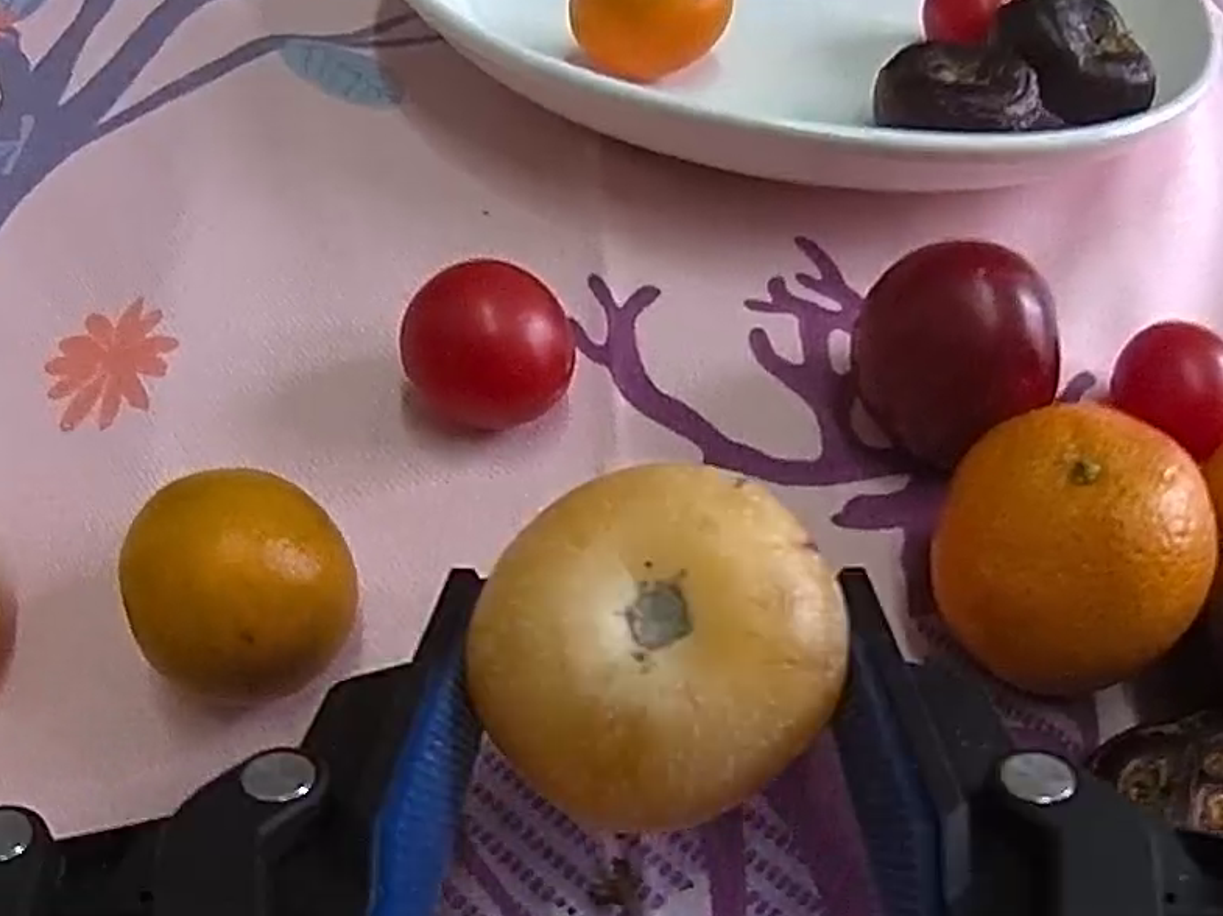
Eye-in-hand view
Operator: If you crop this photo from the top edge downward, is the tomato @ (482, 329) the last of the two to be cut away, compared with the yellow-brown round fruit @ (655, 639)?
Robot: No.
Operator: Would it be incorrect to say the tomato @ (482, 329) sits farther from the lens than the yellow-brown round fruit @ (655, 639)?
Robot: No.
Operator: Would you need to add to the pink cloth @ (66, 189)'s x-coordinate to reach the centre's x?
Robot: Yes.
